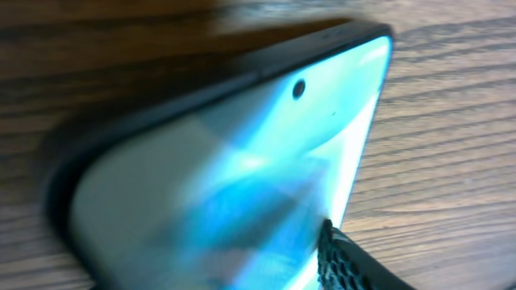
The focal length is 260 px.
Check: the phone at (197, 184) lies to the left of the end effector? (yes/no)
Yes.

